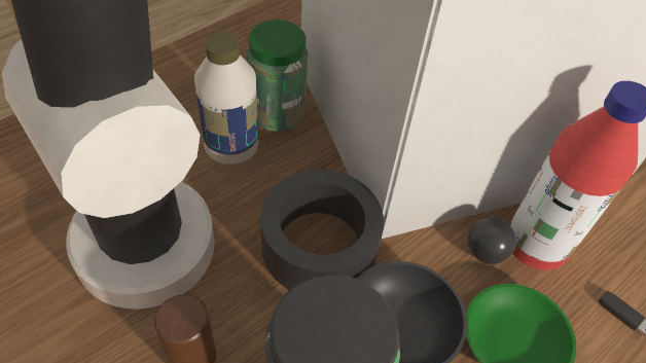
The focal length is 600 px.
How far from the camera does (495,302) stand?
0.530 metres

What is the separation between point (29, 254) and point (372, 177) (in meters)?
0.321

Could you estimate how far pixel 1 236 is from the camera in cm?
55.2

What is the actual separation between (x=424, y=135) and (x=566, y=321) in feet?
0.676

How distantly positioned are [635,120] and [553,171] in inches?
2.95

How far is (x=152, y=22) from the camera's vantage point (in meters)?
2.049

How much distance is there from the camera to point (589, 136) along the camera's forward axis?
45.2 centimetres

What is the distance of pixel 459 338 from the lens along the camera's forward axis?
0.489 metres

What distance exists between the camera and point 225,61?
1.737 feet

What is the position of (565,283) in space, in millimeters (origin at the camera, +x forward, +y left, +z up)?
(557, -224, -94)

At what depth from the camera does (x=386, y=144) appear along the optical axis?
497 millimetres

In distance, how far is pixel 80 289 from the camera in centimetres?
52.4

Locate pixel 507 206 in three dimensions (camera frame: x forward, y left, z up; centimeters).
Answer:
(60.7, -18.6, -2.5)

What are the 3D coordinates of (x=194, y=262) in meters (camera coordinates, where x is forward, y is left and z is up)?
(0.510, 0.109, -0.069)

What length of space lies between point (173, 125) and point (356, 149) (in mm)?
229

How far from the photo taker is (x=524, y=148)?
1.738ft
